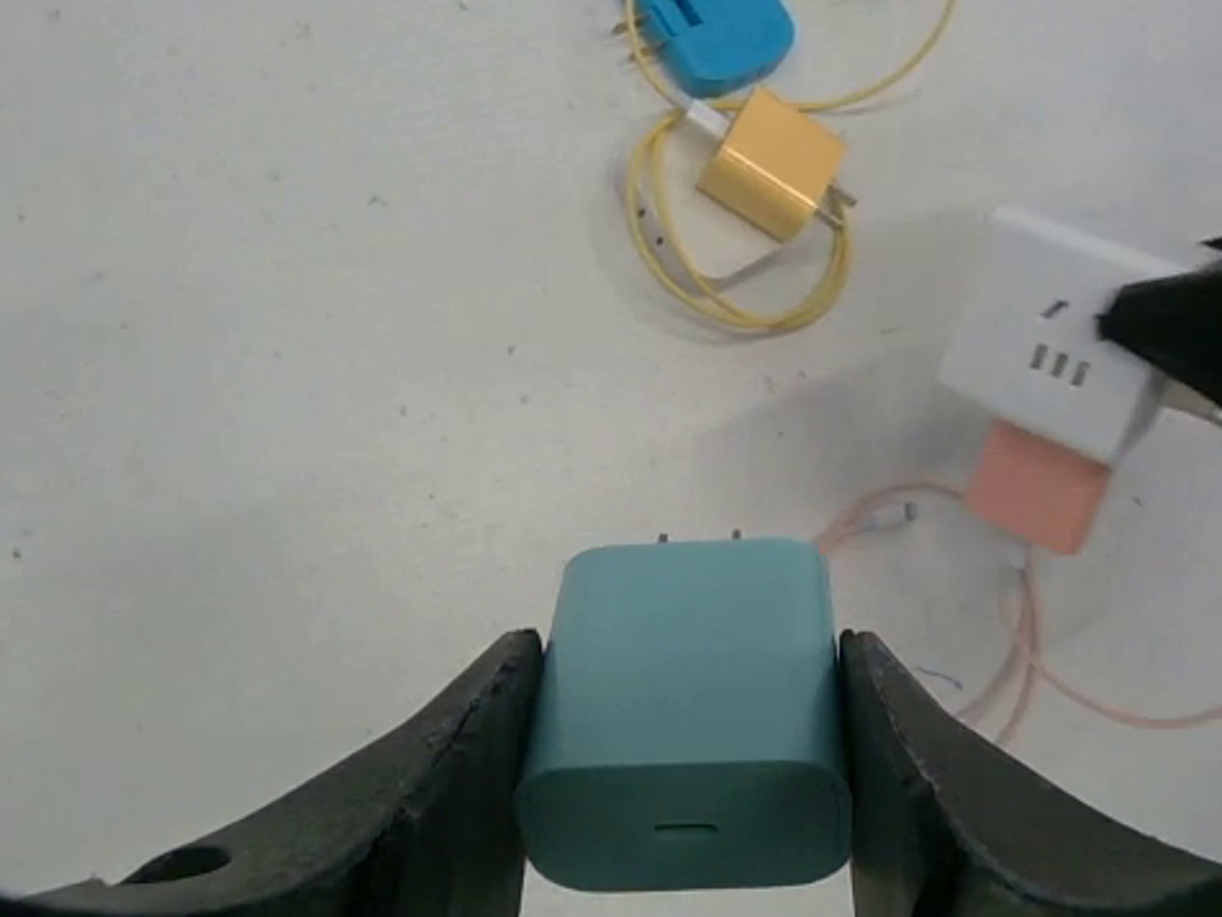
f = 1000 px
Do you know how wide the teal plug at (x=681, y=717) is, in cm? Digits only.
3.8

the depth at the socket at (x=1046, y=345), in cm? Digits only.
28.3

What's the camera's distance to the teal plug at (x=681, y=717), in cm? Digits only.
12.3

